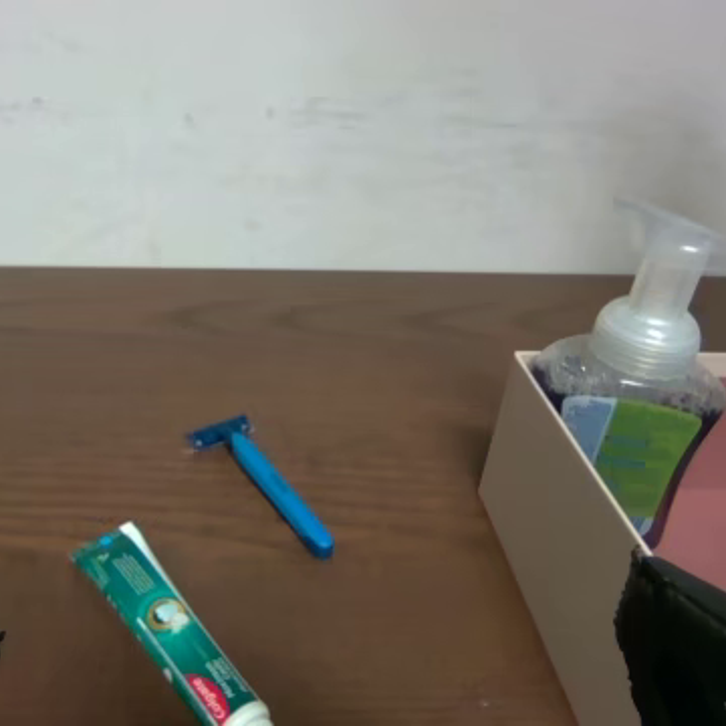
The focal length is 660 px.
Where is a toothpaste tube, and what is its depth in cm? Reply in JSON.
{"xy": [117, 561], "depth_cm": 29.9}
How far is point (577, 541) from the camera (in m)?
0.255
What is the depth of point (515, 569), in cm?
31.7
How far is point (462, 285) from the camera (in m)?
0.611
